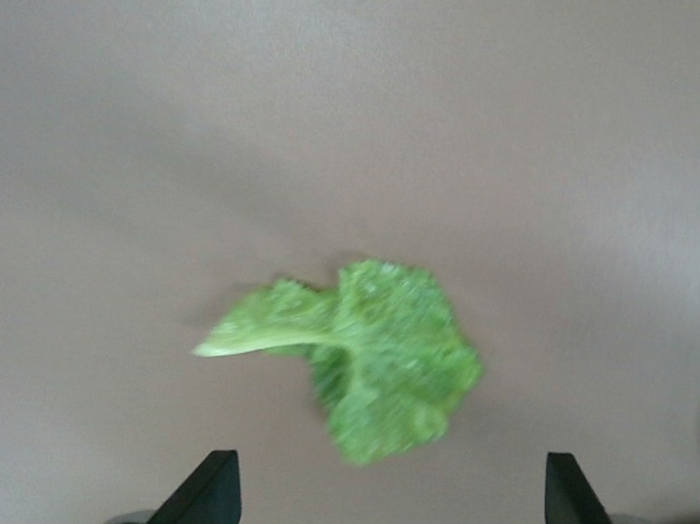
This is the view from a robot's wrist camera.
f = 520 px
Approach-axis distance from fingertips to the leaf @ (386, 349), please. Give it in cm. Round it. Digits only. 16
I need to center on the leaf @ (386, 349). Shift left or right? left
